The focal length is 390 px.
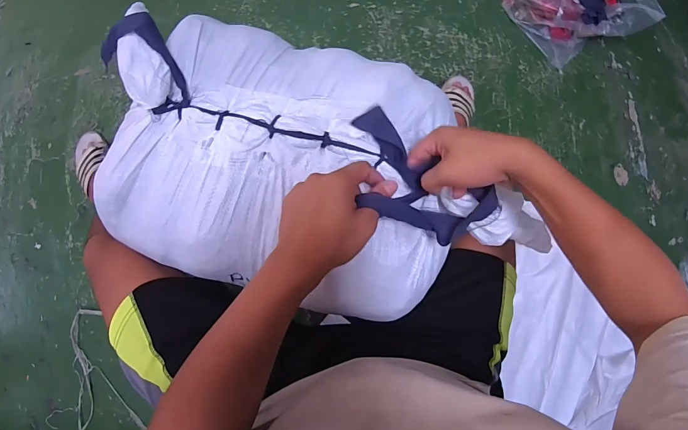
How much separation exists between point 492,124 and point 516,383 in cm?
77.9

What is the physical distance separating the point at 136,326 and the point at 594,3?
5.307 ft

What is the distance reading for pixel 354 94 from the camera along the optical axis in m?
0.426

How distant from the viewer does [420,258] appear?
427 millimetres

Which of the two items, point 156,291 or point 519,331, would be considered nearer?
point 156,291

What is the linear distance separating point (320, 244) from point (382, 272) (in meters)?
0.110

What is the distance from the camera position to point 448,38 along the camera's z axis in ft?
3.635

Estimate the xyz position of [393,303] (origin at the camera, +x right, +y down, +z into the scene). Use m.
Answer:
(0.054, 0.100, 0.426)

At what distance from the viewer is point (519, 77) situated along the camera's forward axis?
1.135 m

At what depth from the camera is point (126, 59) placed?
1.243ft

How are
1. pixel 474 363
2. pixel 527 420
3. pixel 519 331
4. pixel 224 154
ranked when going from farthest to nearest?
pixel 519 331 → pixel 474 363 → pixel 224 154 → pixel 527 420

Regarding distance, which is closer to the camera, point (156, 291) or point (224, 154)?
point (224, 154)

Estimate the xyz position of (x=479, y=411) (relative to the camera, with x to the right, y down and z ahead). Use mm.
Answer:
(109, 168, 283)

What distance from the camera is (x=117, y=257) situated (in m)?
0.453

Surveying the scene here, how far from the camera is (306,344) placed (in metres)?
0.455

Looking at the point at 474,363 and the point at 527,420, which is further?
the point at 474,363

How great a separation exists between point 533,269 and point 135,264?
995 mm

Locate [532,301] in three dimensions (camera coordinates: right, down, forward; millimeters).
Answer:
(531, 248, 991)

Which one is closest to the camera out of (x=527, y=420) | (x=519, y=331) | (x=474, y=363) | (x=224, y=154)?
(x=527, y=420)

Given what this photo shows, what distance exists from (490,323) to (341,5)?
1.012m

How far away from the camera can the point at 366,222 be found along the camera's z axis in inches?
14.03

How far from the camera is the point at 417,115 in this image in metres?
0.438

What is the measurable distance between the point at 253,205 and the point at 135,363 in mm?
249
